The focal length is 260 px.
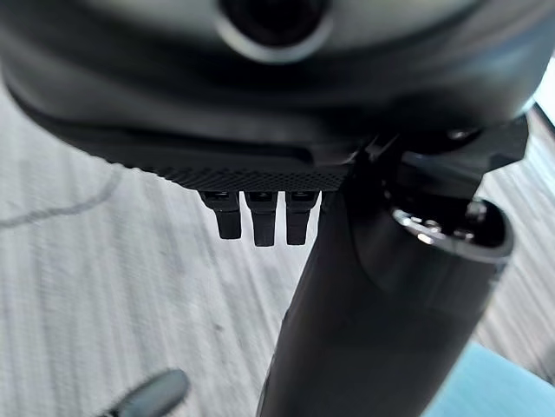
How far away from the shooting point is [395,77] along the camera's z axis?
0.151 ft

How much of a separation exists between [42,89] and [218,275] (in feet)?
2.157

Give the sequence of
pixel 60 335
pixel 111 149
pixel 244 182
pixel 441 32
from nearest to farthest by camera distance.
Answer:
pixel 441 32 → pixel 111 149 → pixel 244 182 → pixel 60 335

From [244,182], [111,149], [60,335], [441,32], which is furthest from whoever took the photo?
[60,335]

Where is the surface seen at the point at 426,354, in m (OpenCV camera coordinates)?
(0.038, 0.038, 0.073)

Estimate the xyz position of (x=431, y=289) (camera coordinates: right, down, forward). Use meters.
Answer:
(0.034, 0.017, 0.064)

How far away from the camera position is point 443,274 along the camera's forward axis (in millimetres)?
62

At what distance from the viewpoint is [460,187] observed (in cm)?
6.4

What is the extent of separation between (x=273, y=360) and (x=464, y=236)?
9.5cm

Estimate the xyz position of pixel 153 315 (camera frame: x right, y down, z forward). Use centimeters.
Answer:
(-31.3, 22.2, 60.2)

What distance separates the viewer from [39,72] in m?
0.046

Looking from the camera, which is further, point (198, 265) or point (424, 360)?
point (198, 265)

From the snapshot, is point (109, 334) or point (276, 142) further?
point (109, 334)

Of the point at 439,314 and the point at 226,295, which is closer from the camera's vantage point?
the point at 439,314

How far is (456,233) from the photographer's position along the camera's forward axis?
0.065 m

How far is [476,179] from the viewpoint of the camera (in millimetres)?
64

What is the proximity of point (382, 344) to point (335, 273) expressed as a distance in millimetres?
24

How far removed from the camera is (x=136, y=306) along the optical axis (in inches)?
23.75

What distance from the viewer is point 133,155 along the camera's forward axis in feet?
0.210

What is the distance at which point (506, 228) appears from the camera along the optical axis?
2.71 inches

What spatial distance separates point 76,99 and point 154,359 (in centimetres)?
66.0

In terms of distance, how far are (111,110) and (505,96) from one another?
7.9cm
